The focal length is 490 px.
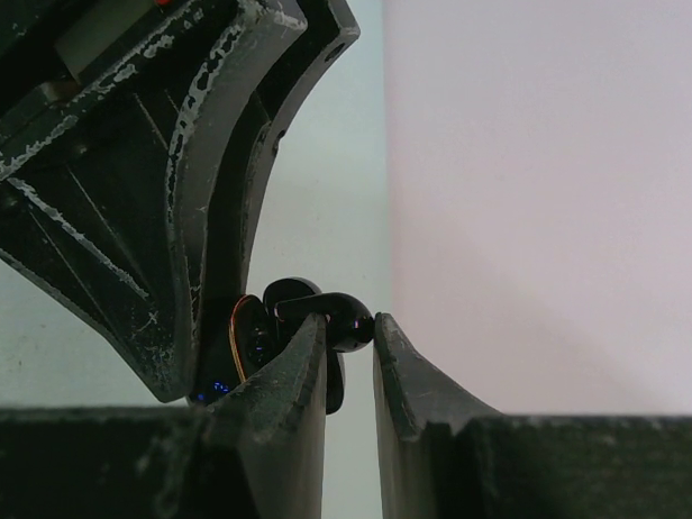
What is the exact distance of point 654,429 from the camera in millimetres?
33

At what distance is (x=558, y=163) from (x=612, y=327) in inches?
9.38

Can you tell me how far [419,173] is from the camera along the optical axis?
783 millimetres

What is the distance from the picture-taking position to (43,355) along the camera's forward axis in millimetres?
315

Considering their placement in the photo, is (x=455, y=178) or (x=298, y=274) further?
(x=455, y=178)

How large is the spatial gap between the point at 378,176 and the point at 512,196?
0.677ft

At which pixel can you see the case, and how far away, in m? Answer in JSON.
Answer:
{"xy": [247, 336], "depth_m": 0.148}

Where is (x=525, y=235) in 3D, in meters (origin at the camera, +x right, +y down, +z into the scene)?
(0.261, -0.035, 0.701)

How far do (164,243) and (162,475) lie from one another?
0.101 m

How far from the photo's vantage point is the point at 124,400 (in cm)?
36.4

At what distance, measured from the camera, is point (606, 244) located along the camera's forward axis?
65.0cm

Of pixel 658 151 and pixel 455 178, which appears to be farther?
pixel 455 178

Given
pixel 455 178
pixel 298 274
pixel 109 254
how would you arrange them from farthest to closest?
pixel 455 178, pixel 298 274, pixel 109 254

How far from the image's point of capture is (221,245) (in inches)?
6.02

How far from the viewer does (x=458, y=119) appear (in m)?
0.754

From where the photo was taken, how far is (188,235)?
0.121 metres

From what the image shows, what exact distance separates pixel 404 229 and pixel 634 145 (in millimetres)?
343

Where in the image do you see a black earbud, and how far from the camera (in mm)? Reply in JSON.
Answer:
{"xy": [337, 319], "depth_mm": 141}

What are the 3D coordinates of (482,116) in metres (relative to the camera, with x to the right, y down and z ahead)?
(0.209, -0.219, 0.737)
